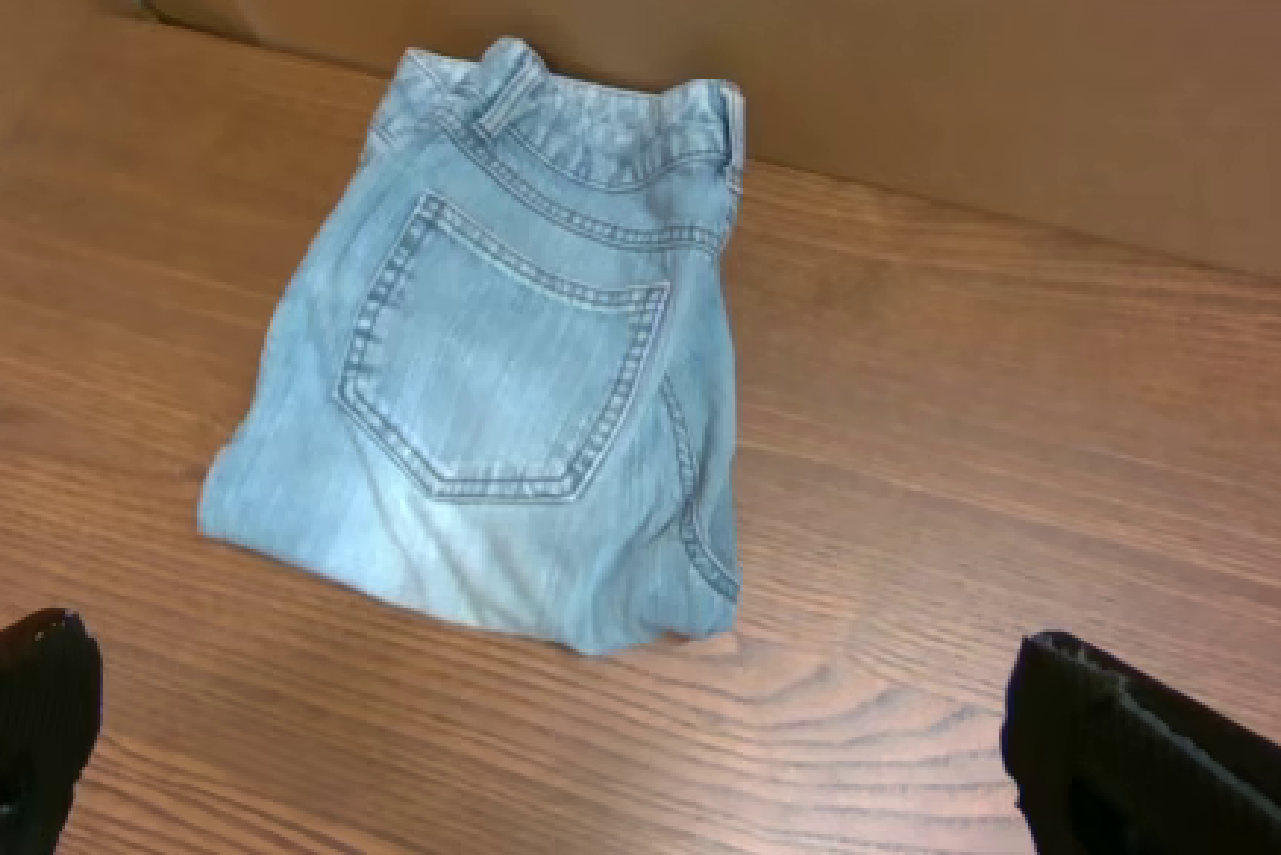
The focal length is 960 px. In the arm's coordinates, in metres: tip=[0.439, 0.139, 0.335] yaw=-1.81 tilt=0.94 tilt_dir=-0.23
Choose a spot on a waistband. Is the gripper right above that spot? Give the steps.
Waistband: pixel (603, 133)
Spot straight below the gripper: (566, 788)
Gap right in the image ≈ 0.019 m
Gap up in the image ≈ 0.304 m
Image right, in the arm's axes = (cos(yaw), sin(yaw)) = (cos(-1.81), sin(-1.81)) = (-0.237, -0.972)
Image up, in the arm's axes = (-sin(yaw), cos(yaw)) = (0.972, -0.237)
Move = gap right × image right + gap up × image up = 0.019 × (-0.237, -0.972) + 0.304 × (0.972, -0.237) = (0.291, -0.091) m
Target = tip + move = (0.439, 0.139) + (0.291, -0.091) = (0.730, 0.048) m
Distance to move = √(0.291² + (-0.091)²) = 0.305 m
Lined up (within 0.02 m)? 0.305 ≥ 0.02, so no
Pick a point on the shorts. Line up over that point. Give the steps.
Shorts: pixel (474, 462)
Spot straight below the gripper: (566, 788)
Gap right in the image ≈ -0.039 m
Gap up in the image ≈ 0.124 m
Image right, in the arm's axes = (cos(yaw), sin(yaw)) = (cos(-1.81), sin(-1.81)) = (-0.237, -0.972)
Image up, in the arm's axes = (-sin(yaw), cos(yaw)) = (0.972, -0.237)
Move = gap right × image right + gap up × image up = -0.039 × (-0.237, -0.972) + 0.124 × (0.972, -0.237) = (0.130, 0.009) m
Target = tip + move = (0.439, 0.139) + (0.130, 0.009) = (0.569, 0.148) m
Distance to move = √(0.130² + 0.009²) = 0.130 m
Lined up before the move (within 0.02 m)? 0.130 ≥ 0.02, so no
